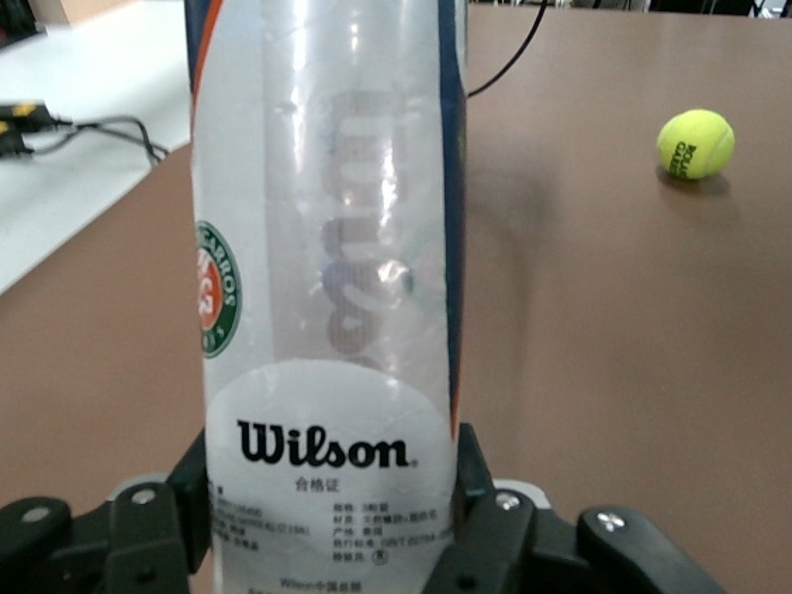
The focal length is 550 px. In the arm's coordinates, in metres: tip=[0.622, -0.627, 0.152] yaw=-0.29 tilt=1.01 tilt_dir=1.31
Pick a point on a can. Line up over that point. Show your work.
Can: pixel (328, 200)
Where the gripper would land: (339, 468)
Error right in the picture ≈ 0.007 m (measured parallel to the ground, though from here the point appears left of the landing spot)
Error up in the picture ≈ -0.005 m (measured parallel to the ground, though from here the point appears above the landing spot)
Picture right, in the arm's axes = (cos(yaw), sin(yaw)) = (cos(-0.29), sin(-0.29)) = (0.958, -0.286)
Picture up, in the arm's axes = (-sin(yaw), cos(yaw)) = (0.286, 0.958)
Move = error right * picture right + error up * picture up = 0.007 * (0.958, -0.286) + (-0.005) * (0.286, 0.958) = (0.005, -0.007) m
Goal = tip + move = (0.622, -0.627) + (0.005, -0.007) = (0.627, -0.634) m
Distance to move = sqrt(0.005^2 + (-0.007)^2) = 0.009 m
Lined up to begin with (within 0.02 m)? 0.009 < 0.02, so yes
